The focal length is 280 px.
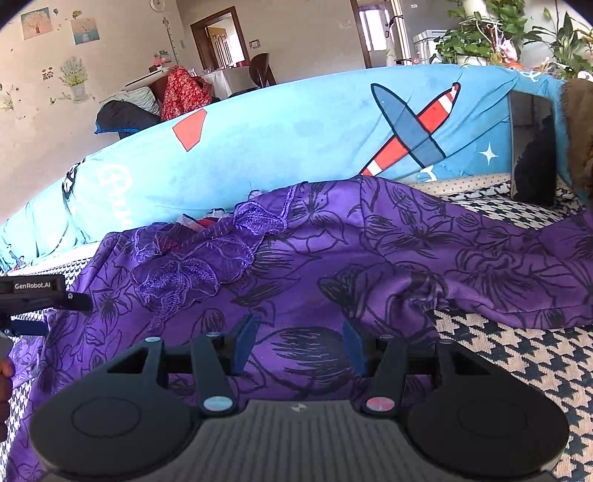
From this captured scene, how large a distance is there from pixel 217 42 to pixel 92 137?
3.010 m

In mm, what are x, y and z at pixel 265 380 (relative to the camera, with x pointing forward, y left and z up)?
(180, 23, -86)

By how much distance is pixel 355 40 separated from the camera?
2.978 metres

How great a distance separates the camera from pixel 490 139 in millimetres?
287

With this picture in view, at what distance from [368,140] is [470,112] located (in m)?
0.150

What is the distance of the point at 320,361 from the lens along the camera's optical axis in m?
0.172

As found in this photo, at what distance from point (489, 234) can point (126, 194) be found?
52.4 centimetres

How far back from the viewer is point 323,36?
2.989 m

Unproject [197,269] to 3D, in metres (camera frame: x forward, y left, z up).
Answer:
(0.287, 0.110, -0.013)

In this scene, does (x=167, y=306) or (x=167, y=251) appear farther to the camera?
(x=167, y=251)

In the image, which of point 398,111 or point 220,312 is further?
point 398,111

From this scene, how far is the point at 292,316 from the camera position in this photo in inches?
7.95

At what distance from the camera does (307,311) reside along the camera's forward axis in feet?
0.657

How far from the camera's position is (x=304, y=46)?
3.138 metres

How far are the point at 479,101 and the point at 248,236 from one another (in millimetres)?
350

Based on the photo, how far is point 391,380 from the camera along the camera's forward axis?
6.5 cm

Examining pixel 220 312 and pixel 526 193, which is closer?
pixel 220 312
